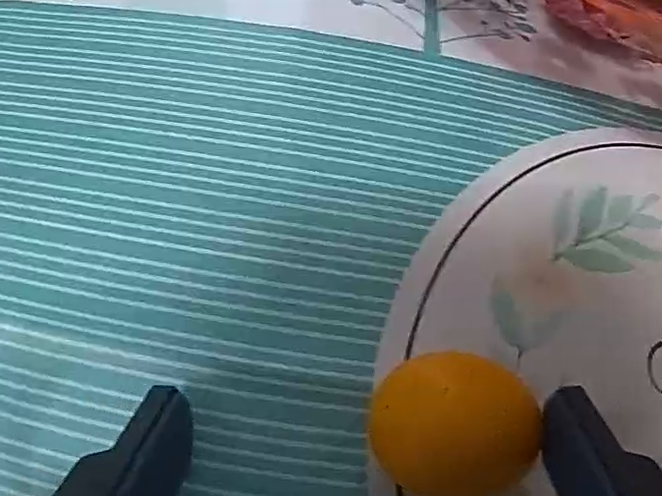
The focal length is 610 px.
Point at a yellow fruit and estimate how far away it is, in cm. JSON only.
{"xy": [452, 424], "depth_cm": 10.5}
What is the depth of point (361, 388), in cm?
13.5
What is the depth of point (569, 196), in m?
0.171
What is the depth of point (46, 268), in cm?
13.6
